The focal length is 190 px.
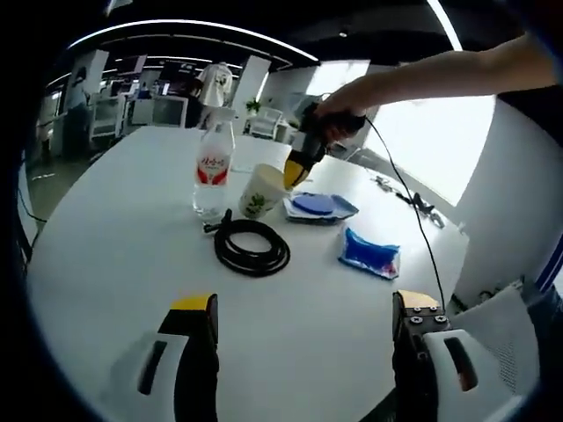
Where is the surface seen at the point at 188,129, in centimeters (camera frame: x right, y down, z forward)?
(-58.2, -45.7, 77.1)

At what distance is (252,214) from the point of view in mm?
325

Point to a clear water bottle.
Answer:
(212, 170)

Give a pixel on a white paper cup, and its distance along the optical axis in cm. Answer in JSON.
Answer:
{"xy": [260, 190], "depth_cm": 29.7}

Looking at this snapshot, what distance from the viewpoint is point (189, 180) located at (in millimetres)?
360

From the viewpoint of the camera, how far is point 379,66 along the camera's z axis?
2.277 metres

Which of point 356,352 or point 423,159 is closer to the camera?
point 356,352

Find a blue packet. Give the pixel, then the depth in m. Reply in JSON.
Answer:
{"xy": [369, 252], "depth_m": 0.335}

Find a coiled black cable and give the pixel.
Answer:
(252,247)

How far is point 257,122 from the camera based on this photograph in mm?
2900

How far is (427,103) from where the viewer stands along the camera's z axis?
5.974 feet

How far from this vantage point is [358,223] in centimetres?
47.7

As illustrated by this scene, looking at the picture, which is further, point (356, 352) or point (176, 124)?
point (176, 124)

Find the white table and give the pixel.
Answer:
(114, 237)

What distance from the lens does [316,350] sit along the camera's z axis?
16.3cm

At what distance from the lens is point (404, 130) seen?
7.236 feet

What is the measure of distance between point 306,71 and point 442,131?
149.85 inches

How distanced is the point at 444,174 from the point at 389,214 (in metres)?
1.955

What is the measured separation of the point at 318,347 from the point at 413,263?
14.10 inches

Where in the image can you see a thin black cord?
[419,220]

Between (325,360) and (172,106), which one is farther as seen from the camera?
(172,106)

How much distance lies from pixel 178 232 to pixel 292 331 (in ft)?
0.674

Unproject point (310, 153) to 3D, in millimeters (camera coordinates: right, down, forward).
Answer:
(19, -113, 319)
